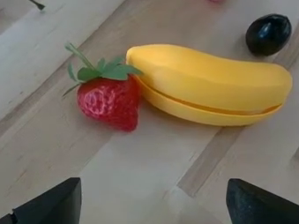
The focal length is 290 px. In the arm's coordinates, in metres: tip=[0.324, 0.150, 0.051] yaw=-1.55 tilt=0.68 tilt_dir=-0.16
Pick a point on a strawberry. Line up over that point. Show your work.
Strawberry: pixel (107, 98)
Going straight down, the gripper lands at: (137, 202)
Gap right in the picture: about -0.018 m
Gap up in the picture: about 0.044 m
Picture right, in the arm's axes = (cos(yaw), sin(yaw)) = (cos(-1.55), sin(-1.55)) = (0.021, -1.000)
Picture up, in the arm's axes = (-sin(yaw), cos(yaw)) = (1.000, 0.021)
Move = gap right * picture right + gap up * picture up = -0.018 * (0.021, -1.000) + 0.044 * (1.000, 0.021) = (0.044, 0.019) m
New position = tip + move = (0.324, 0.150) + (0.044, 0.019) = (0.368, 0.169) m
Length of the move = sqrt(0.044^2 + 0.019^2) = 0.048 m
Lined up to begin with (within 0.02 m)? 0.048 >= 0.02, so no
